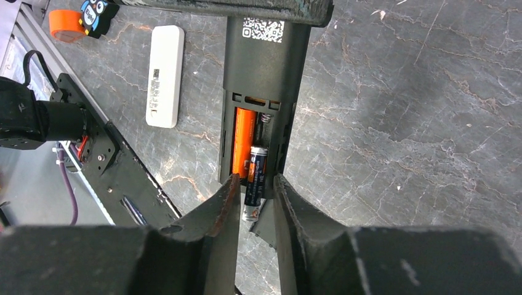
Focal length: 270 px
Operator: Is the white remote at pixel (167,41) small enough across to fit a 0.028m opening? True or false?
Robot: False
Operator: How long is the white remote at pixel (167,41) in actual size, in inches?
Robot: The estimated length of the white remote at pixel (167,41) is 5.1in.
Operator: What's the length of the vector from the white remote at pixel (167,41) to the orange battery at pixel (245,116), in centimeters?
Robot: The distance separating the white remote at pixel (167,41) and the orange battery at pixel (245,116) is roughly 25.9cm.
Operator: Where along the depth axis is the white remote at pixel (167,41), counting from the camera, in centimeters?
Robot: The z-distance from the camera to the white remote at pixel (167,41) is 33.8cm.
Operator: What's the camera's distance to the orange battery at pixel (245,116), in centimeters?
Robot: The orange battery at pixel (245,116) sits 13.7cm from the camera.
